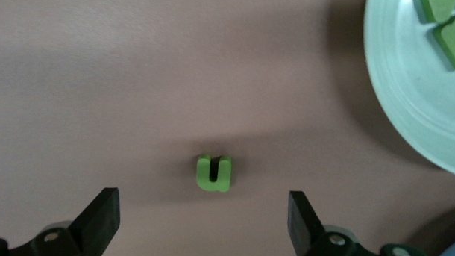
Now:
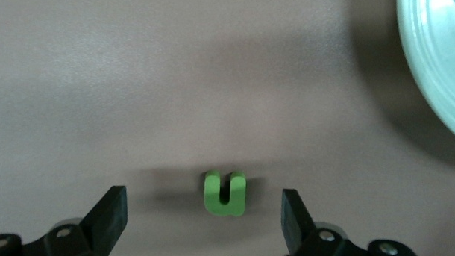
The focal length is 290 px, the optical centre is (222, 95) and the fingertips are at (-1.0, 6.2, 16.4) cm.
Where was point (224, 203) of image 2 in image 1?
[212, 181]
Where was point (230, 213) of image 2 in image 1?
[217, 189]
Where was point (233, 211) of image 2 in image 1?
[220, 188]
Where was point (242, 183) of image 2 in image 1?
[228, 165]
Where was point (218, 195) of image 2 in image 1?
[208, 174]
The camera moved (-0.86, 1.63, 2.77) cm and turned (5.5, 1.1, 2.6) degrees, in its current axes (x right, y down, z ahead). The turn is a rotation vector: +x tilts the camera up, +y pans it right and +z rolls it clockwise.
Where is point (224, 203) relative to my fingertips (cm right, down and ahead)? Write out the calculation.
In image 1: (212, 181)
Lens distortion: small
Corrected for the turn = (212, 181) rotated by (-5.5, -1.1, -2.6) degrees = (211, 213)
Disparity in x = 211 - 224 = -13 px
Pixels from centre = 211 - 222 = -11 px
Depth = (focal length × move right - pixels from centre × move ahead) / disparity = (290 × (-0.86) - (-11) × 2.77) / (-13) = (-249.4 - (-30.47)) / (-13) = -218.93 / (-13) = 16.8 cm
Right of the camera = (x - centre x) × depth / focal length = (224 - 222) × 16.8 / 290 = 0.1 cm
Down from the camera = (y - centre y) × depth / focal length = (203 - 95) × 16.8 / 290 = 6.3 cm
Offset = (right, down, depth) - fingertips = (0.1, 6.3, 16.8) - (-1.0, 6.2, 16.4) = (1.1, 0.1, 0.4) cm
Between the fingers? yes
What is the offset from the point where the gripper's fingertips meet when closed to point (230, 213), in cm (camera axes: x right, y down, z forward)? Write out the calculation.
In image 1: (217, 189)
Lens distortion: small
Corrected for the turn = (217, 189) rotated by (-5.5, -1.1, -2.6) degrees = (216, 221)
Disparity in x = 216 - 230 = -14 px
Pixels from centre = 216 - 222 = -6 px
Depth = (focal length × move right - pixels from centre × move ahead) / disparity = (290 × (-0.86) - (-6) × 2.77) / (-14) = (-249.4 - (-16.62)) / (-14) = -232.78 / (-14) = 16.6 cm
Right of the camera = (x - centre x) × depth / focal length = (230 - 222) × 16.6 / 290 = 0.5 cm
Down from the camera = (y - centre y) × depth / focal length = (213 - 95) × 16.6 / 290 = 6.8 cm
Offset = (right, down, depth) - fingertips = (0.5, 6.8, 16.6) - (-1.0, 6.2, 16.4) = (1.5, 0.6, 0.2) cm
Between the fingers? yes
